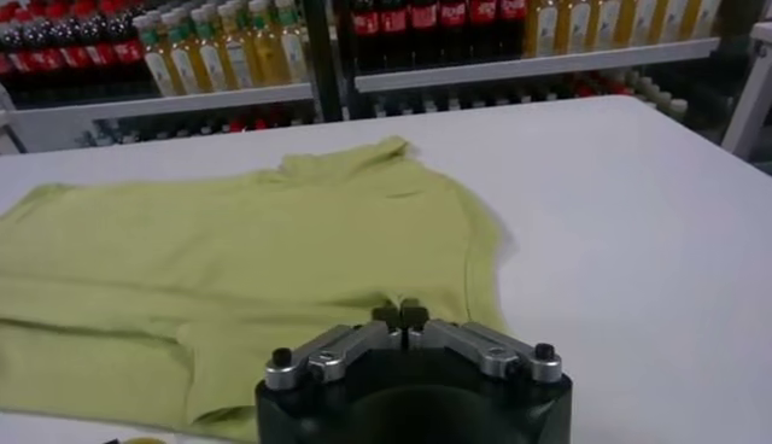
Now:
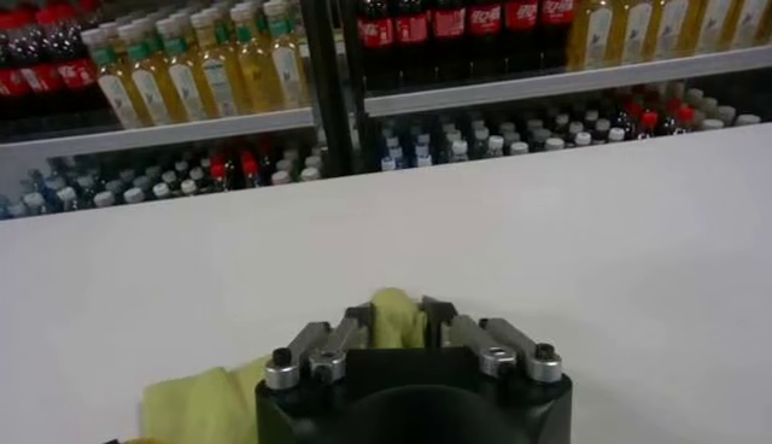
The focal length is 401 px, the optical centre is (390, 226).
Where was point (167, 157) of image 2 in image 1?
[194, 122]
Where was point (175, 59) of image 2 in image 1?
[205, 41]
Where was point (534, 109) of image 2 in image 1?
[503, 90]
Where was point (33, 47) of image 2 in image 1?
[95, 29]
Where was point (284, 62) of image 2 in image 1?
[290, 45]
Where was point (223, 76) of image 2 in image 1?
[242, 55]
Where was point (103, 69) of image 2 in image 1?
[148, 48]
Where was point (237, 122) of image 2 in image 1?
[252, 93]
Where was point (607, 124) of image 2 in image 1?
hidden
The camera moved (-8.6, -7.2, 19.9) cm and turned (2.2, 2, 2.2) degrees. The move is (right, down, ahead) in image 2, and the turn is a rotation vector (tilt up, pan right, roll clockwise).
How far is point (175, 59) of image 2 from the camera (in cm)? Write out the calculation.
Same point in image 1: (205, 41)
Lens distortion: small
Corrected for the turn = (205, 41) rotated by (-2.2, -2, -2.2) degrees = (184, 64)
Disparity in x = 184 − 175 = 9 px, too small to triangulate
Depth by eye ≈ 78.6 cm
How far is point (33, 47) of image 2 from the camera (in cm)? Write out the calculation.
Same point in image 1: (95, 29)
Lens distortion: small
Corrected for the turn = (95, 29) rotated by (-2.2, -2, -2.2) degrees = (71, 55)
Disparity in x = 71 − 33 = 38 px
Pixels from centre = 71 − 390 = -319 px
Depth = (focal length × move right − pixels from centre × move ahead) ÷ disparity = (401 × (-8.6) − (-319) × 19.9) ÷ 38 = (-3448.6 − (-6348.1)) ÷ 38 = 2899.5 ÷ 38 = 76.3 cm
